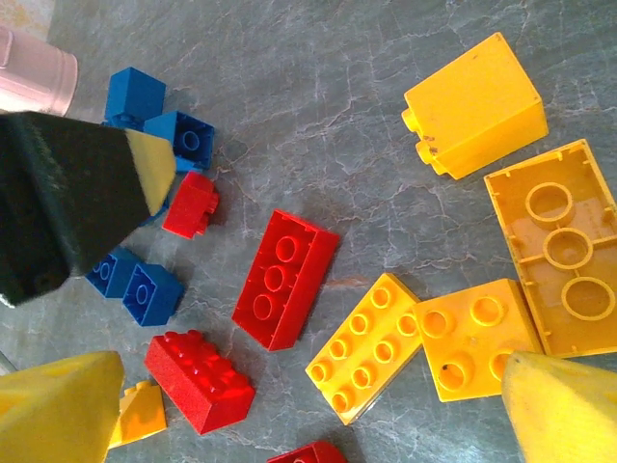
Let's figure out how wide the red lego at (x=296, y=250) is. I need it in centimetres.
3.6 cm
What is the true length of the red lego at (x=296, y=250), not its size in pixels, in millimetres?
63 mm
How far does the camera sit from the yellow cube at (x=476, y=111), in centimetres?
13.2 cm
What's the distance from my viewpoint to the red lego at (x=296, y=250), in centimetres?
18.2 cm
